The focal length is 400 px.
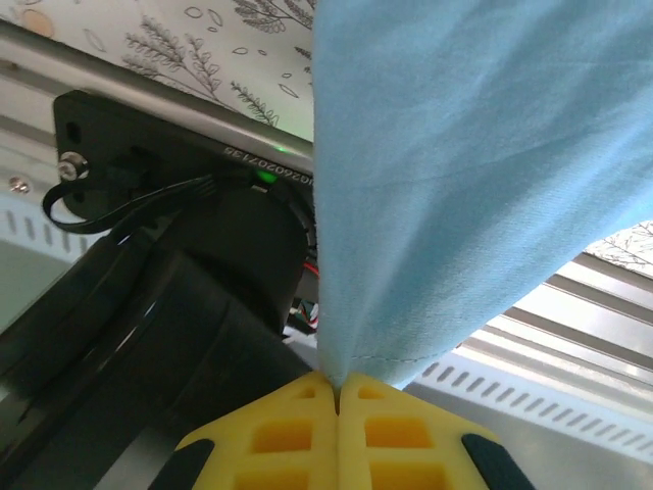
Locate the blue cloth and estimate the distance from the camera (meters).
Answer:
[459,163], 0.164 meters

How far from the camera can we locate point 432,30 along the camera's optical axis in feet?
0.46

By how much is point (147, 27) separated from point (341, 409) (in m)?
0.16

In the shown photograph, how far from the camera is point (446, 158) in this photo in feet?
0.53

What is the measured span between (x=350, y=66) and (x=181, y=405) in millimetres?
128

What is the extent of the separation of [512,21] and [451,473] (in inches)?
5.75

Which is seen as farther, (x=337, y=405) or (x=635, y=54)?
(x=635, y=54)

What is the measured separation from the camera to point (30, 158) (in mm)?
206

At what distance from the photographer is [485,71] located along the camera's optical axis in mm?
147

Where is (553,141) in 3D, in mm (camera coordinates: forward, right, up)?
(155, 88, 41)

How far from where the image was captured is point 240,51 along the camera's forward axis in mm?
158

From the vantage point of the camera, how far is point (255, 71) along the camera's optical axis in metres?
0.16

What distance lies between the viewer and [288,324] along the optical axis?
0.797 feet

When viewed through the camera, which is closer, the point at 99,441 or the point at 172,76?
the point at 99,441

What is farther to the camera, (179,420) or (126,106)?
(126,106)

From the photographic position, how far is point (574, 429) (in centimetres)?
27.5

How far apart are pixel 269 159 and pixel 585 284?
170mm

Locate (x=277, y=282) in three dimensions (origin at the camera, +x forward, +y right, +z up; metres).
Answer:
(0.156, -0.021, -0.014)
